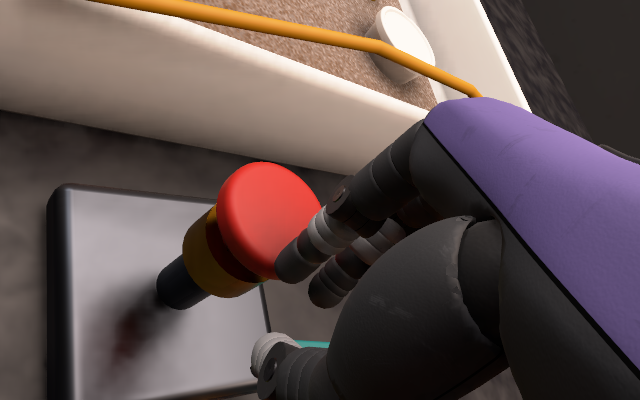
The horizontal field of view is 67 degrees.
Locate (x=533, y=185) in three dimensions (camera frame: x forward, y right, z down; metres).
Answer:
(0.078, 0.034, -0.002)

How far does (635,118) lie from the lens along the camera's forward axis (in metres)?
1.262

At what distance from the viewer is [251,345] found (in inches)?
10.95

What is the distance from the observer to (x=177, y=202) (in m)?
0.288

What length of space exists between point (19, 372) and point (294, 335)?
165mm

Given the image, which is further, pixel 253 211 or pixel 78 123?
pixel 78 123

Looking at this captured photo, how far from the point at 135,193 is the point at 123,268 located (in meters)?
0.046

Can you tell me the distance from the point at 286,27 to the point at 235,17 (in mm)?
27

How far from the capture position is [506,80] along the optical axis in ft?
1.946

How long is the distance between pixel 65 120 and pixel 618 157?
29.1 centimetres

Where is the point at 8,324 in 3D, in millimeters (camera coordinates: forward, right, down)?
(231, -148, 59)

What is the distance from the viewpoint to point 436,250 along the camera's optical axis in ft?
0.275

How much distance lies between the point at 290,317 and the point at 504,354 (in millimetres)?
270

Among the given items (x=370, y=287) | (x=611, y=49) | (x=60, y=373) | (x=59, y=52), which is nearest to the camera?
(x=370, y=287)

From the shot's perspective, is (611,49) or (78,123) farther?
(611,49)

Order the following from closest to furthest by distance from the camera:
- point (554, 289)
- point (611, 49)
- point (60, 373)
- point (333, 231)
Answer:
point (554, 289), point (333, 231), point (60, 373), point (611, 49)

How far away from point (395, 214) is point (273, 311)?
0.185 metres

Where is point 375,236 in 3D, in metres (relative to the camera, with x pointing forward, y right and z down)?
(0.175, 0.020, 0.013)

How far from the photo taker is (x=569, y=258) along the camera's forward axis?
64 mm

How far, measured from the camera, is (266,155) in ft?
1.247

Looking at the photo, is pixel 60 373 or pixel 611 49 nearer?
pixel 60 373

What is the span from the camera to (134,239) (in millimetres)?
260

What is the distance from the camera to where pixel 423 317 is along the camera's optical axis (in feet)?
0.271
